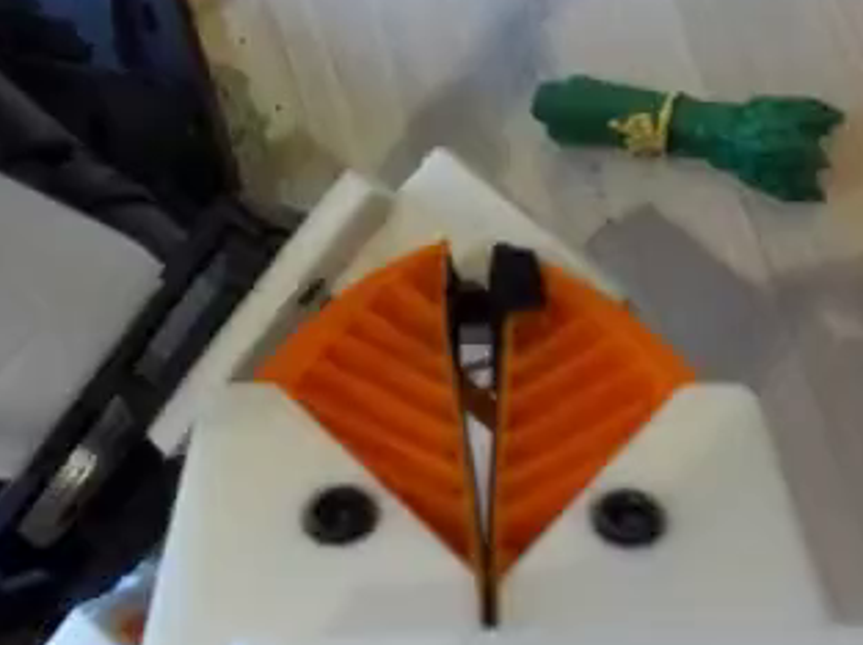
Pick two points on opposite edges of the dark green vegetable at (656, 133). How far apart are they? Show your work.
Physical span: about 10.1 cm
Endpoints: (536, 120), (827, 152)
Span in the image = sqrt((827 - 536)^2 + (152 - 120)^2) = 293 px
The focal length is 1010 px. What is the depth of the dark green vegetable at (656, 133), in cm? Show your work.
Depth = focal length * physical span / span in the image = 1010 * 10.1 / 293 = 34.8 cm
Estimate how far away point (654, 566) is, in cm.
13.3
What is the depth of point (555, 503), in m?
0.150
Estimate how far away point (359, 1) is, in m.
0.426
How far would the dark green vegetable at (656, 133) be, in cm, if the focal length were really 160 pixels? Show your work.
Depth = focal length * physical span / span in the image = 160 * 10.1 / 293 = 5.5 cm
